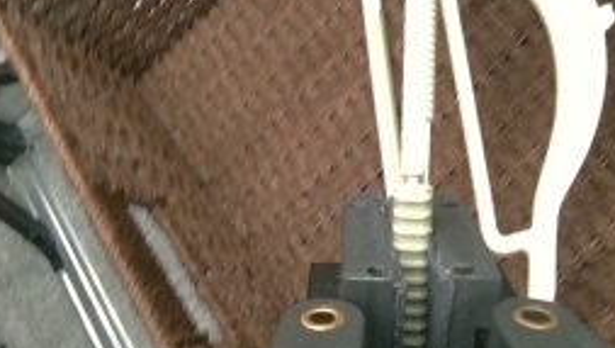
<question>How far from the camera would you say the spot at pixel (181, 329) is (cm)?</question>
<answer>20.7 centimetres</answer>
<question>How far from the camera would you say the spot at pixel (127, 161) is (cm)?</question>
<answer>28.1 centimetres</answer>
<question>How far from the camera would you say the spot at pixel (224, 169) is (cm)?</question>
<answer>34.7 centimetres</answer>
<question>How far from the camera would you say the spot at pixel (579, 237) is (cm)?</question>
<answer>25.1 centimetres</answer>
<question>How far from the camera would you say the spot at pixel (183, 81) is (cm)?</question>
<answer>37.7 centimetres</answer>
<question>How far from the camera would you say the spot at pixel (307, 25) is (cm)?</question>
<answer>34.7 centimetres</answer>
<question>Can you tell how far the spot at pixel (579, 57) is from the camera (cm)?</question>
<answer>19.7 centimetres</answer>
